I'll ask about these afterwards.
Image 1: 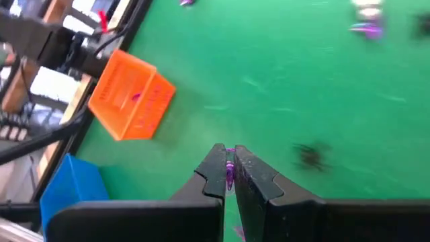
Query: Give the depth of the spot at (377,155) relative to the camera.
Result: about 0.171 metres
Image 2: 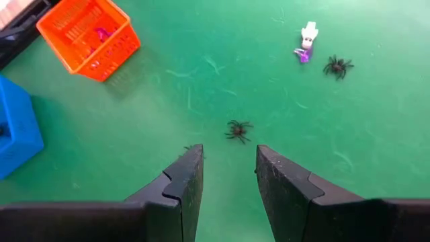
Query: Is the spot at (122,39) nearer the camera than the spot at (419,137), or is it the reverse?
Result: the spot at (419,137)
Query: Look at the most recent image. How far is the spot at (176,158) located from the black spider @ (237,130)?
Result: about 0.086 metres
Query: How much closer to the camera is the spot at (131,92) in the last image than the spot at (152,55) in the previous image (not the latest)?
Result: 0.084 metres
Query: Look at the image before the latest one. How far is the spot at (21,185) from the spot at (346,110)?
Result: about 3.628 metres
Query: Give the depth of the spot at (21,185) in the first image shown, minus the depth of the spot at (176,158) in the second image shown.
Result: 2.400 metres
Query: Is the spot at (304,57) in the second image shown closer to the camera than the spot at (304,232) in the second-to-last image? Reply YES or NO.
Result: NO
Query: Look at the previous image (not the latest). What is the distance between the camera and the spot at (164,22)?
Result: about 0.428 metres
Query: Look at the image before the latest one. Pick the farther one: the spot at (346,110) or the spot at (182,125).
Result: the spot at (182,125)
